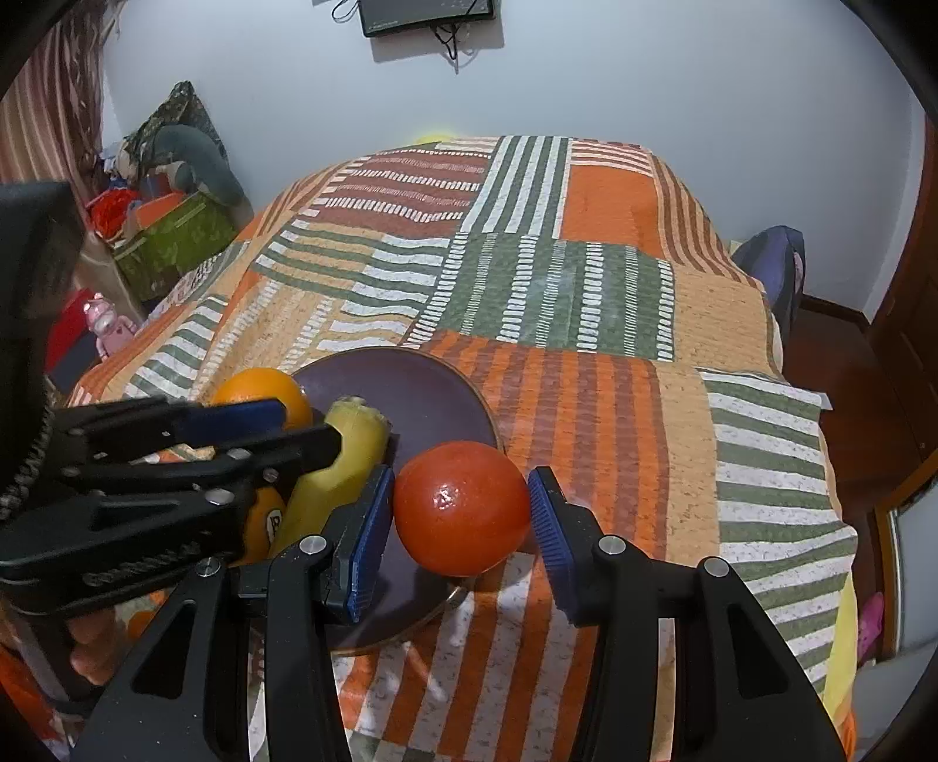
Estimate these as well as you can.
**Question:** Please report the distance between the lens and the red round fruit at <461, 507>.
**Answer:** around 0.100 m

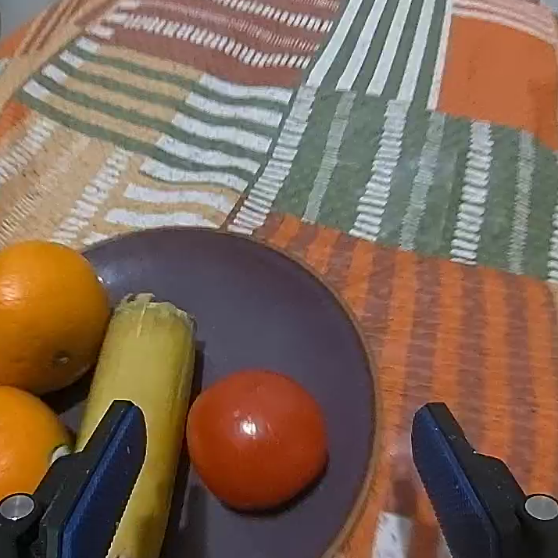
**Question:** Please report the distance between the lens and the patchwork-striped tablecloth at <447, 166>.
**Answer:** around 0.307 m

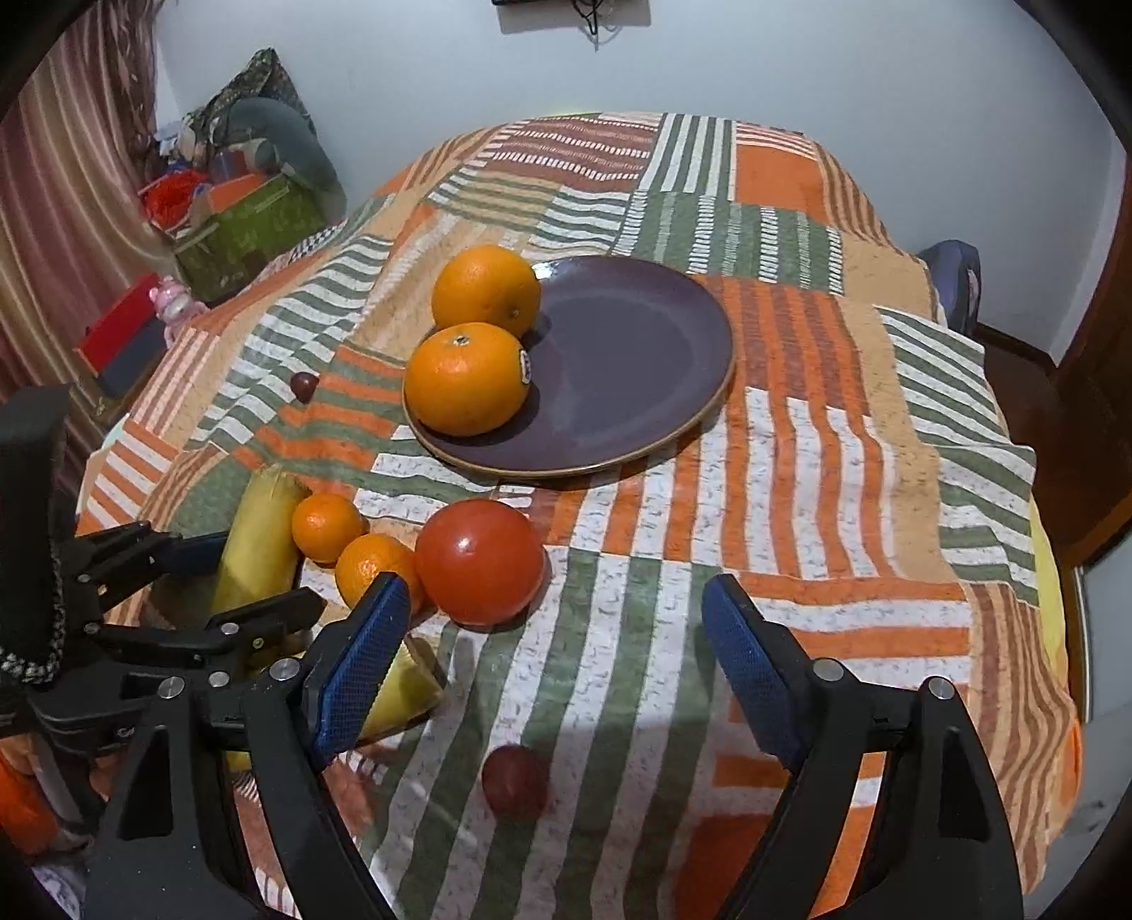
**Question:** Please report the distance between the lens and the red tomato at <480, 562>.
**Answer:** around 0.140 m

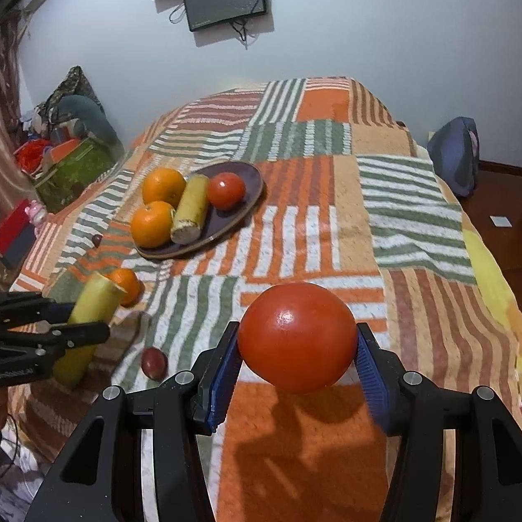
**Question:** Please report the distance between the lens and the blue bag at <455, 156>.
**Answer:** around 1.047 m

